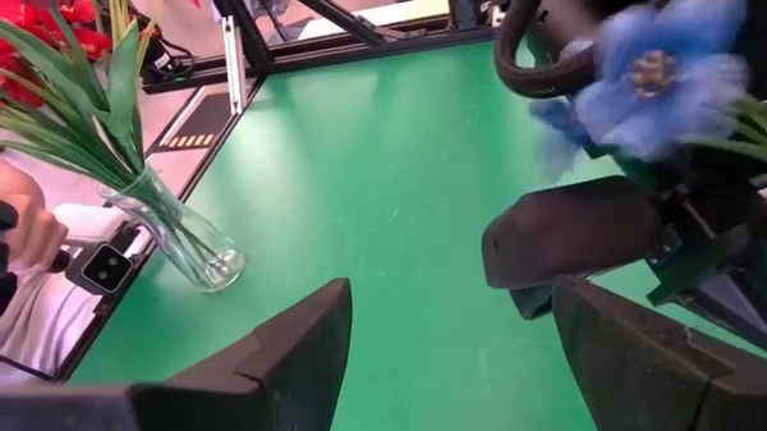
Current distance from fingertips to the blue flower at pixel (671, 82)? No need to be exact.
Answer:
9 cm away.
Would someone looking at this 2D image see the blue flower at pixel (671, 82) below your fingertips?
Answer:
No.
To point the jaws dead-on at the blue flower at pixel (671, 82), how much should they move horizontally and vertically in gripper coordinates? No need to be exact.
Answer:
The gripper should go 6 cm to the right and 5 cm up.
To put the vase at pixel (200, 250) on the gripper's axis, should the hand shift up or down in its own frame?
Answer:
In the gripper's own frame, pointing straight at the vase at pixel (200, 250) requires the gripper to move down.
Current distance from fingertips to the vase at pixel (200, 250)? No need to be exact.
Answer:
38 cm away.
